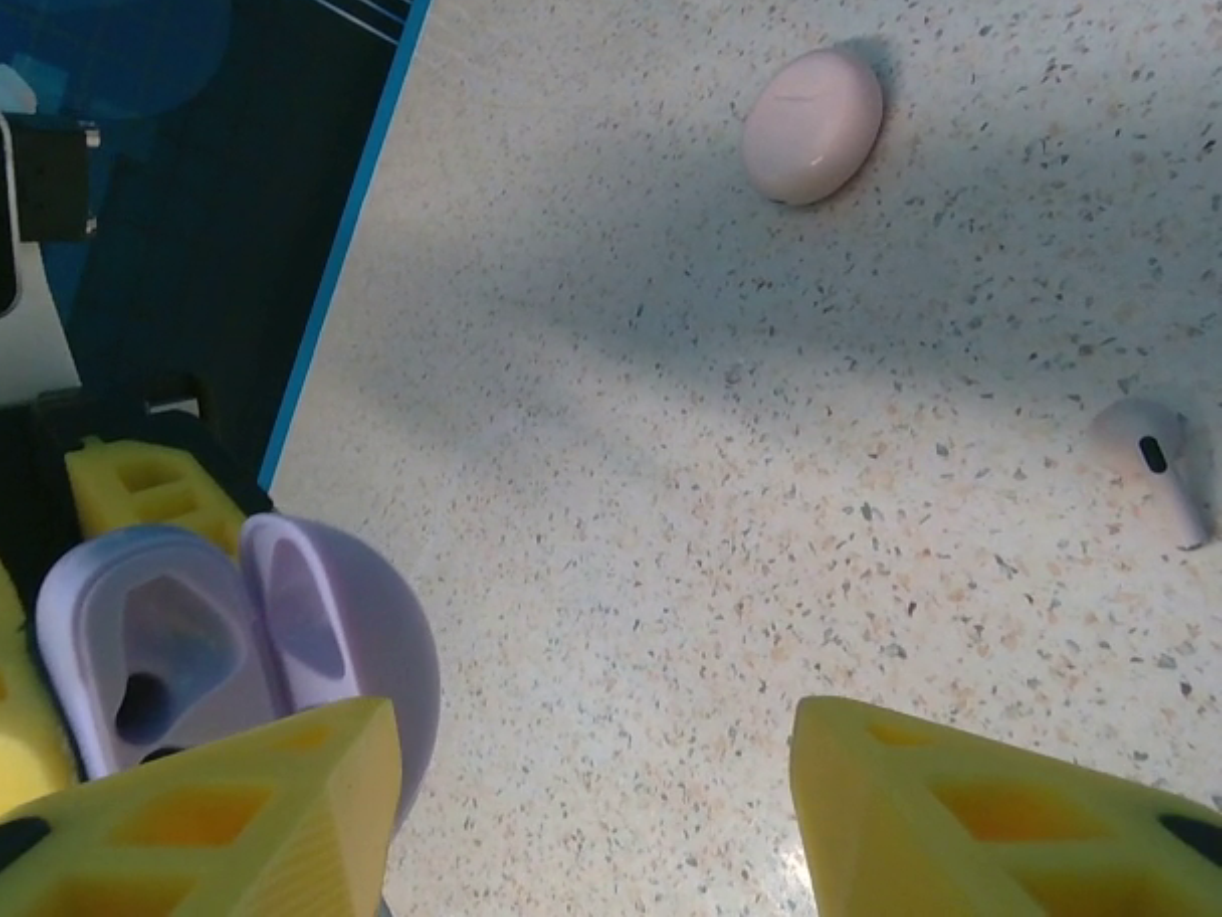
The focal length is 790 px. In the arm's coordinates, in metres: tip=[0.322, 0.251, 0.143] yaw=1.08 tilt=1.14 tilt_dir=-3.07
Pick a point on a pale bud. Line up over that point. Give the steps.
Pale bud: pixel (1156, 465)
Where the gripper would land: (1050, 754)
Gap right in the image ≈ 0.038 m
Gap up in the image ≈ 0.053 m
Image right, in the arm's axes = (cos(yaw), sin(yaw)) = (cos(1.08), sin(1.08)) = (0.471, 0.882)
Image up, in the arm's axes = (-sin(yaw), cos(yaw)) = (-0.882, 0.471)
Move = gap right × image right + gap up × image up = 0.038 × (0.471, 0.882) + 0.053 × (-0.882, 0.471) = (-0.029, 0.058) m
Goal = tip + move = (0.322, 0.251) + (-0.029, 0.058) = (0.293, 0.309) m
Distance to move = √((-0.029)² + 0.058²) = 0.065 m
Lined up to begin with (within 0.02 m)? 0.065 ≥ 0.02, so no
